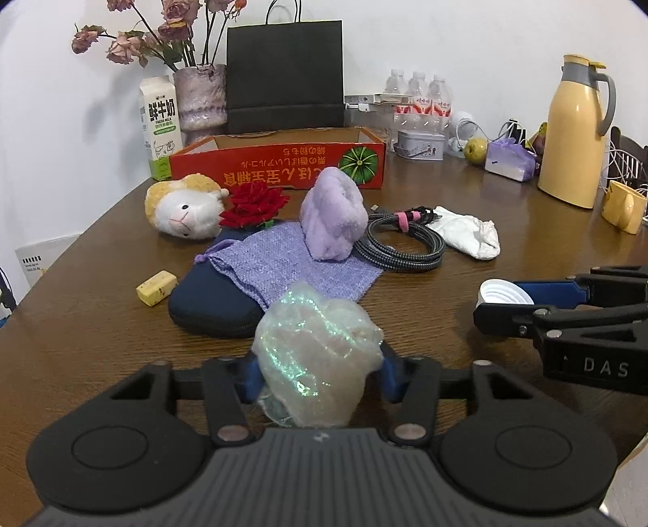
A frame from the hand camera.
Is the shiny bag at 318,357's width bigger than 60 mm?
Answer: no
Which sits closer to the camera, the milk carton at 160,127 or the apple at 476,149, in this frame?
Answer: the milk carton
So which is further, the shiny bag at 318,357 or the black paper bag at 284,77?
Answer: the black paper bag
